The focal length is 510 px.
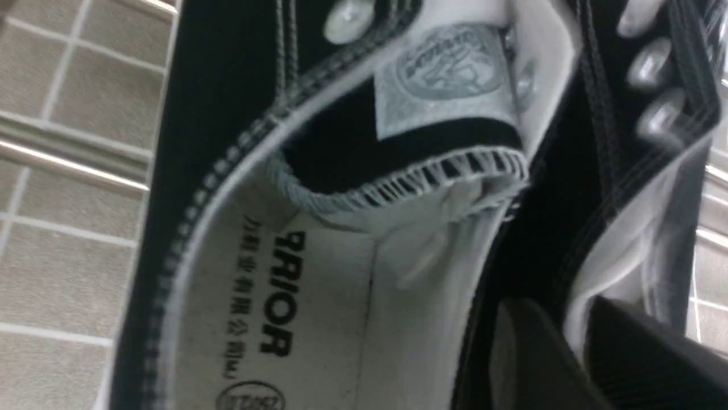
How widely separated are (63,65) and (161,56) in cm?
4.0

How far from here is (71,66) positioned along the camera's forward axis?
221 millimetres

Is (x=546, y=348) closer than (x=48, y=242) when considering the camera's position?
Yes

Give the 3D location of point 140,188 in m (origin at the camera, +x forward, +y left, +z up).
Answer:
(0.222, 0.098, 0.010)

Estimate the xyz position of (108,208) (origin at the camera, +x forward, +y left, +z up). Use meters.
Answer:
(0.215, 0.107, 0.001)

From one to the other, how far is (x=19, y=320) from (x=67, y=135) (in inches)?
2.99

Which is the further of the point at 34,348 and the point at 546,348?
the point at 34,348

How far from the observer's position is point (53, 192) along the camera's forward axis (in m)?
0.21

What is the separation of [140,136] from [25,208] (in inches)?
2.07

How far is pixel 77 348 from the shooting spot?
19.9 cm

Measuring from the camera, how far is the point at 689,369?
0.291 feet

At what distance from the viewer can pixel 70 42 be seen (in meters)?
0.22

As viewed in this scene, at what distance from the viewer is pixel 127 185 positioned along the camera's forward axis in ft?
0.72

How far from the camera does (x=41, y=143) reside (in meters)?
0.21

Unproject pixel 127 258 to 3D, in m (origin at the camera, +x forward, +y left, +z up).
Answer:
(0.214, 0.099, -0.019)

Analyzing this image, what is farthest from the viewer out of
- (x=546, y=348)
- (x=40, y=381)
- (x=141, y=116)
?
(x=141, y=116)

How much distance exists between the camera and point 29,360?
19.2 cm

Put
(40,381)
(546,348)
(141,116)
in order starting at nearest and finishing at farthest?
(546,348)
(40,381)
(141,116)

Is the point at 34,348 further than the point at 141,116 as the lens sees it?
No

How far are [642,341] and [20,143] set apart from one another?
22.6 centimetres

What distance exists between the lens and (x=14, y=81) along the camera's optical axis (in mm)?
211

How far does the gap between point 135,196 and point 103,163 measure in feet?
0.06
